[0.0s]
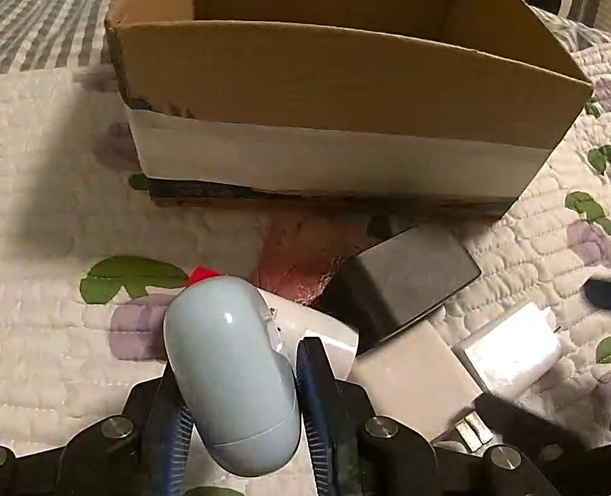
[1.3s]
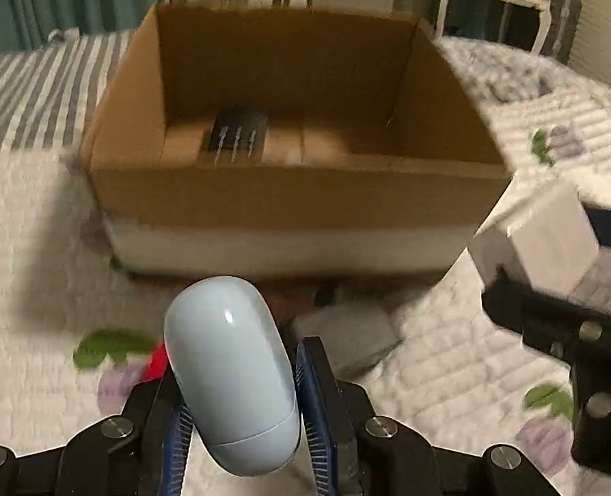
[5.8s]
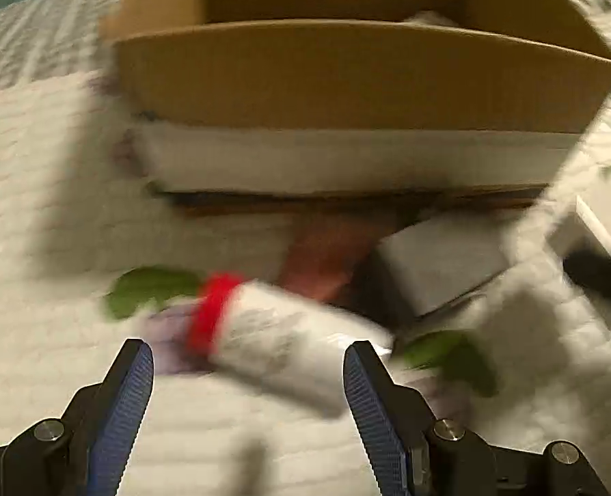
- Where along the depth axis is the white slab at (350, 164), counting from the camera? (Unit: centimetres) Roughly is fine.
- 18 cm
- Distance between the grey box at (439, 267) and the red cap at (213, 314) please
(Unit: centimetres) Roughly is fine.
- 9 cm
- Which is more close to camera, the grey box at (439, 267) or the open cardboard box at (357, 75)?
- The open cardboard box
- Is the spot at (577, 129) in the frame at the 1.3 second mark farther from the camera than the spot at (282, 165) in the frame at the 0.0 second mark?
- Yes
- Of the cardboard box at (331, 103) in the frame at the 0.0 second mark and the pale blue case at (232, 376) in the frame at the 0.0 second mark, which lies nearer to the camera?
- The pale blue case
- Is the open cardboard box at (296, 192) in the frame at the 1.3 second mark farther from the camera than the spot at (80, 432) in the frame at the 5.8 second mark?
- Yes
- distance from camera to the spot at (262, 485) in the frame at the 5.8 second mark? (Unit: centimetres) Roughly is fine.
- 15 cm
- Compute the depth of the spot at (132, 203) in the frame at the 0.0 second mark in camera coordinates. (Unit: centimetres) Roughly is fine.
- 21 cm
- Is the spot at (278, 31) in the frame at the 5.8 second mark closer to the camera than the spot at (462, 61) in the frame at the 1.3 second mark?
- Yes
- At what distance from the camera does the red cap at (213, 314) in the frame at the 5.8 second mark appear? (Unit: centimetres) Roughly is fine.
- 16 cm
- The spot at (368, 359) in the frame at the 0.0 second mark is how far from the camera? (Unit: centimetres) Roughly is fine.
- 18 cm
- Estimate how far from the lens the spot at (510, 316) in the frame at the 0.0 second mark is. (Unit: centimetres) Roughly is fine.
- 19 cm
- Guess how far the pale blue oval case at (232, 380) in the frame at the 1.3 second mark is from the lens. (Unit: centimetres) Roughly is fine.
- 9 cm
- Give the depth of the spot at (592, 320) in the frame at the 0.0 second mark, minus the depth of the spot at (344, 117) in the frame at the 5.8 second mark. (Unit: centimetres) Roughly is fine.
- 5 cm
